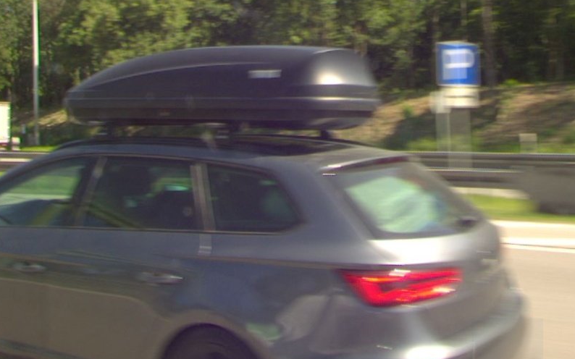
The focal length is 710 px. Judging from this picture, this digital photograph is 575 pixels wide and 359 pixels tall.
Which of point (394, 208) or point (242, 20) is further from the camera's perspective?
point (242, 20)

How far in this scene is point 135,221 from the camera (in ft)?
11.6

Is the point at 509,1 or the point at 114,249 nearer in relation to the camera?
the point at 114,249

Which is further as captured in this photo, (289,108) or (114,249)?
(114,249)

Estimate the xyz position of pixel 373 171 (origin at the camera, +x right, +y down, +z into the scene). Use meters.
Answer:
(0.36, -0.03, 2.97)

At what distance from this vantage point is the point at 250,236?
3143 mm

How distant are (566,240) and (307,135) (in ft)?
23.3

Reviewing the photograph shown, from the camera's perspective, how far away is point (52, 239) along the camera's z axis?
3.79 metres

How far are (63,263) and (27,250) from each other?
315 mm

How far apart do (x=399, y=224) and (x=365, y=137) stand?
61 centimetres

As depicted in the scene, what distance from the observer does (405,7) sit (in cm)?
5804

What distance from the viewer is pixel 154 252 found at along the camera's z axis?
3.28 meters

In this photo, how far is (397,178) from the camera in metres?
2.76

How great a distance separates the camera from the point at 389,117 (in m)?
3.02

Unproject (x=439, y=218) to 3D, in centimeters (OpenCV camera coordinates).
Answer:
(59, 14, 276)

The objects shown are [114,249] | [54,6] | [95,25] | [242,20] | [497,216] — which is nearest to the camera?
[497,216]

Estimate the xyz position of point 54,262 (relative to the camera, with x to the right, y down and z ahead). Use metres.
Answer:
(-1.18, 0.40, 3.70)

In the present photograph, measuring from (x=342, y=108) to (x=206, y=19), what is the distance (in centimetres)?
5226

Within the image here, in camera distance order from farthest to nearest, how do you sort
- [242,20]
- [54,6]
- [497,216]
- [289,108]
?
[54,6] > [242,20] > [289,108] > [497,216]

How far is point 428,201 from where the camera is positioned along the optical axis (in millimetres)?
2732

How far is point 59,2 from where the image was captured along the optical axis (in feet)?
260

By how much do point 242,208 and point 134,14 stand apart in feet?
153

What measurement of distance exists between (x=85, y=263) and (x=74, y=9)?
73.1 metres
